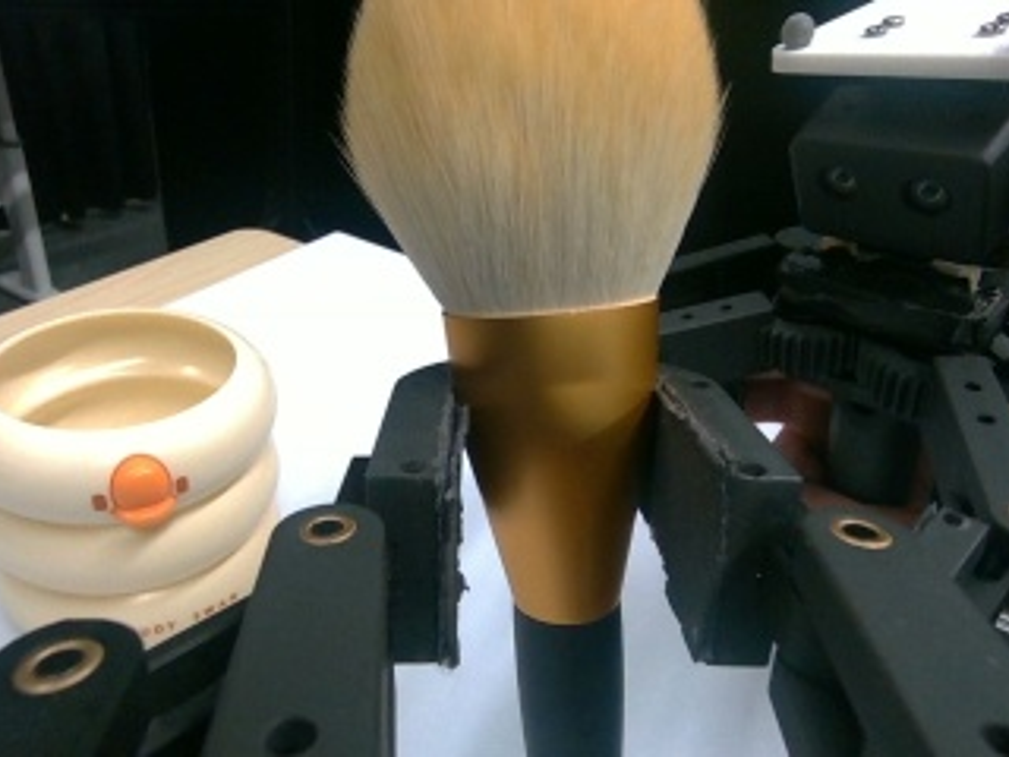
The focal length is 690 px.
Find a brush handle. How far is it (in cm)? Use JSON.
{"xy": [569, 654], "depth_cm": 9.7}
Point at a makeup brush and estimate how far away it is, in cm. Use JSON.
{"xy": [531, 105], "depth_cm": 7.0}
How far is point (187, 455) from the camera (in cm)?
21.4
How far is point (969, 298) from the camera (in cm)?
14.8
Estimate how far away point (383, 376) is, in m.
0.423
